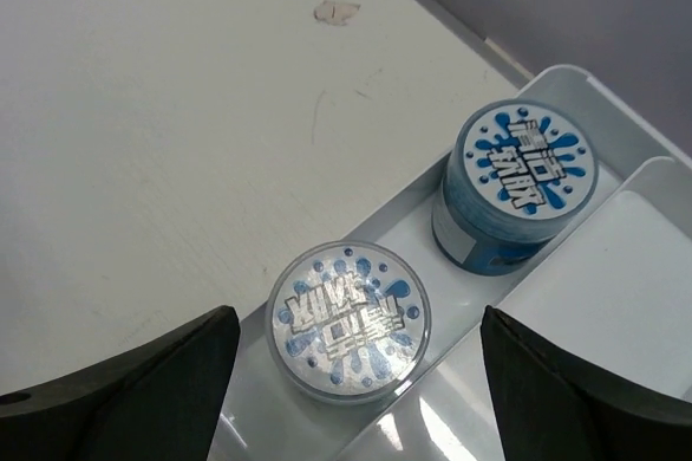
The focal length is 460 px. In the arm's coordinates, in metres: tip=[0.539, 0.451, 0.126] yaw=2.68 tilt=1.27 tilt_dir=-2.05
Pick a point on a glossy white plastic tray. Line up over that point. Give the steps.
Glossy white plastic tray: at (661, 261)
Going straight down, the gripper lands at: (358, 338)
Gap right in the image ≈ 0.171 m
Gap up in the image ≈ 0.062 m
Image right, in the arm's axes = (cos(yaw), sin(yaw)) = (cos(2.68), sin(2.68)) = (-0.895, 0.445)
Image up, in the arm's axes = (-sin(yaw), cos(yaw)) = (-0.445, -0.895)
Move = gap right × image right + gap up × image up = 0.171 × (-0.895, 0.445) + 0.062 × (-0.445, -0.895) = (-0.181, 0.021) m
New position = tip + move = (0.539, 0.451) + (-0.181, 0.021) = (0.358, 0.472) m
Length of the move = √((-0.181)² + 0.021²) = 0.182 m
Lined up already (within 0.02 m)? 0.182 ≥ 0.02, so no
